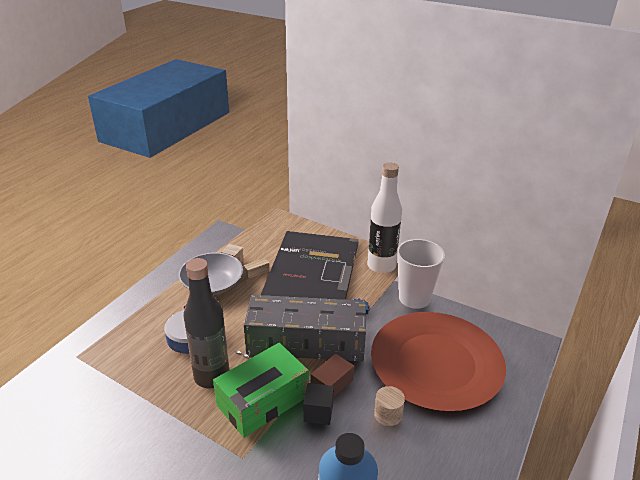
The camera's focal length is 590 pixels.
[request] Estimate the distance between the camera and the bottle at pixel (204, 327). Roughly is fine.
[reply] Close to 878 millimeters.
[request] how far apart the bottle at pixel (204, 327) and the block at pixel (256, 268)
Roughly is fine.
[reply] 318 millimeters
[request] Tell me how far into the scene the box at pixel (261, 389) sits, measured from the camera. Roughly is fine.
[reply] It's 876 millimeters away.
